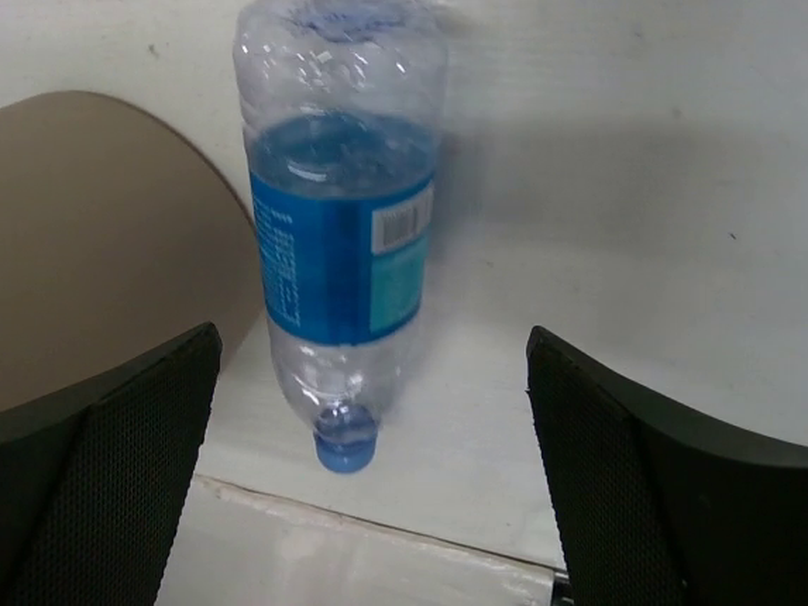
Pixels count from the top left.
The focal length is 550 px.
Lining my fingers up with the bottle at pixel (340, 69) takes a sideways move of 0.4 in to the left.
